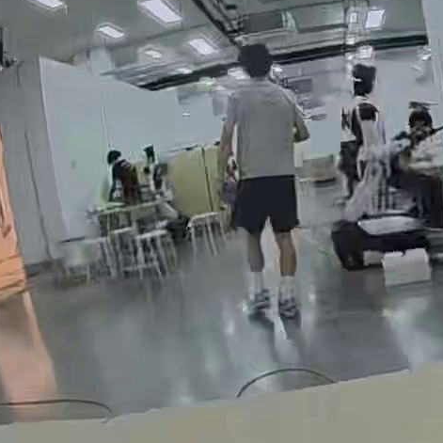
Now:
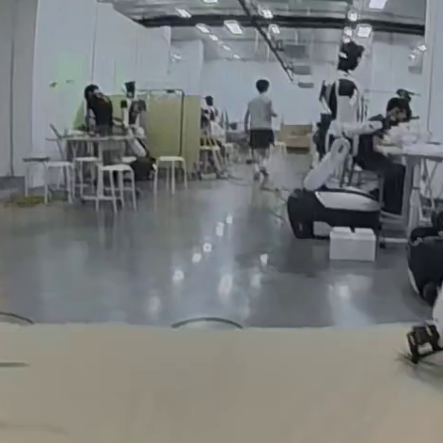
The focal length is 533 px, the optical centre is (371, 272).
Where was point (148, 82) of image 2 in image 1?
[165, 144]
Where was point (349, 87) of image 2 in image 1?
[369, 110]
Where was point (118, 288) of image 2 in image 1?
[177, 355]
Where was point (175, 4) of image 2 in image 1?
[175, 63]
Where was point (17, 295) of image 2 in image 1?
[78, 379]
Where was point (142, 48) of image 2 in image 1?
[152, 112]
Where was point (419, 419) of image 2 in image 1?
out of view
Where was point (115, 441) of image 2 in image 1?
out of view
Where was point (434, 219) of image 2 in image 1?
out of view
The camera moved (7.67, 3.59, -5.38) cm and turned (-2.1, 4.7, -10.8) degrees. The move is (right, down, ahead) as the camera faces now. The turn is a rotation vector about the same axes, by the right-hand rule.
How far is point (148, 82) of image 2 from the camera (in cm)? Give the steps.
Match in image 1: (165, 144)
Lens distortion: too large to triangulate
Estimated depth ≈ 645.0 cm
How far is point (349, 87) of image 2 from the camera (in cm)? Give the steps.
Match in image 1: (369, 110)
Lens distortion: too large to triangulate
Estimated depth ≈ 383.9 cm
